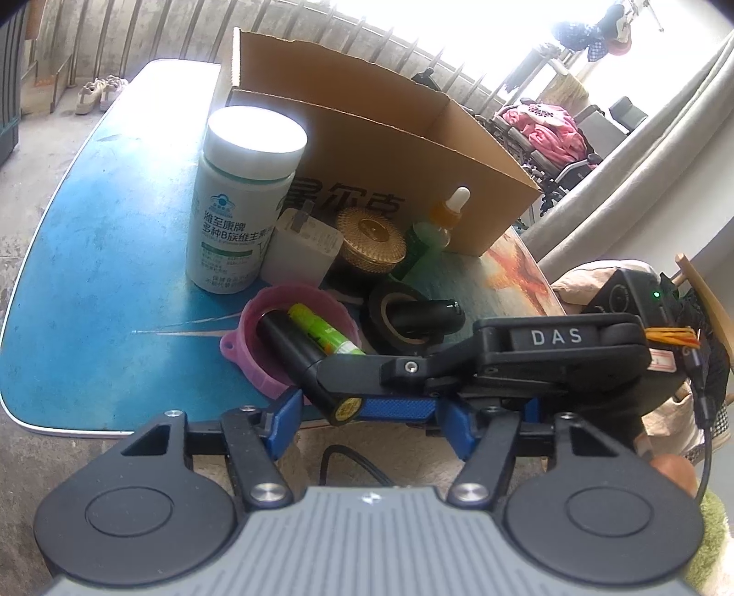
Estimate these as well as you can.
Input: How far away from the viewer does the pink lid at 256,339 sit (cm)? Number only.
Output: 18.2
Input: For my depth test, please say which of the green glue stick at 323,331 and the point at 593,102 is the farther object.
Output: point at 593,102
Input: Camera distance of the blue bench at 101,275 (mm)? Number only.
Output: 166
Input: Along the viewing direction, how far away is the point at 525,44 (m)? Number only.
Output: 1.344
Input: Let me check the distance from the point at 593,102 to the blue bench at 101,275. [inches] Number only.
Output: 96.2
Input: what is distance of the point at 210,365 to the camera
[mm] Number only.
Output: 177
